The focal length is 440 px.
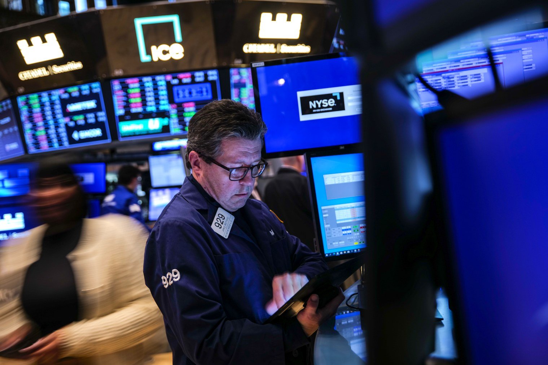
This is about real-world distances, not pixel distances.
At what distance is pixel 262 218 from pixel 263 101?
68cm

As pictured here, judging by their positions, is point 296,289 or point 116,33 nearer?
point 296,289

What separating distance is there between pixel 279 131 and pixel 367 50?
1.66m

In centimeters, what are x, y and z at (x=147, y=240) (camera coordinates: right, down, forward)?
(-38, 18, 133)

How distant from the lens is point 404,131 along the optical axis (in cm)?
43

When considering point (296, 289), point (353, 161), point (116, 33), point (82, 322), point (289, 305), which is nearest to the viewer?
point (289, 305)

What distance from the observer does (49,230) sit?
181 cm

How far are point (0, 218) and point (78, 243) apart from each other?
94.8 inches

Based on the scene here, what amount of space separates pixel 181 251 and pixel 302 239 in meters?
1.98

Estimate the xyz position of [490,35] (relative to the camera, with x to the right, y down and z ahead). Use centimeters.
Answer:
(20, -14, 41)

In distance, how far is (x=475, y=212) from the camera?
0.42 meters

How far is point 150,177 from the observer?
19.4ft

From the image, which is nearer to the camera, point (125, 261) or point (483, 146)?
point (483, 146)

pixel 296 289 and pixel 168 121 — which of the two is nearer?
pixel 296 289

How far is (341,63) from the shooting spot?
211cm

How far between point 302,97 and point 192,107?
7.92 ft

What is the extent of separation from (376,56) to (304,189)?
2843mm

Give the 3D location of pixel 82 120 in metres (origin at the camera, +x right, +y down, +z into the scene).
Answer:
(-1.89, -0.61, 4.34)

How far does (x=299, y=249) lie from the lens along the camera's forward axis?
5.74 feet

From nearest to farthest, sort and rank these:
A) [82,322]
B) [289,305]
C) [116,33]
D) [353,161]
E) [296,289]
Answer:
[289,305] → [296,289] → [82,322] → [353,161] → [116,33]

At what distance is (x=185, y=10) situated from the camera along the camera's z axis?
401 centimetres

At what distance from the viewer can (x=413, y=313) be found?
1.46ft

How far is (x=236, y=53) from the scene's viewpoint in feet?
13.7
